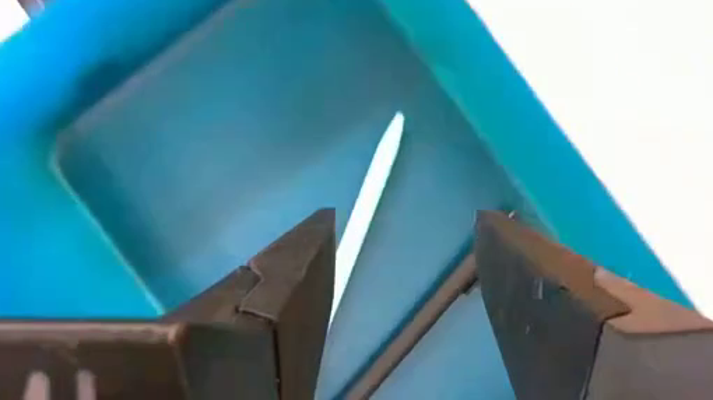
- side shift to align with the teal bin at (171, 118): Left by 0.10m
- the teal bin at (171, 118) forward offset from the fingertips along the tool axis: 0.10m
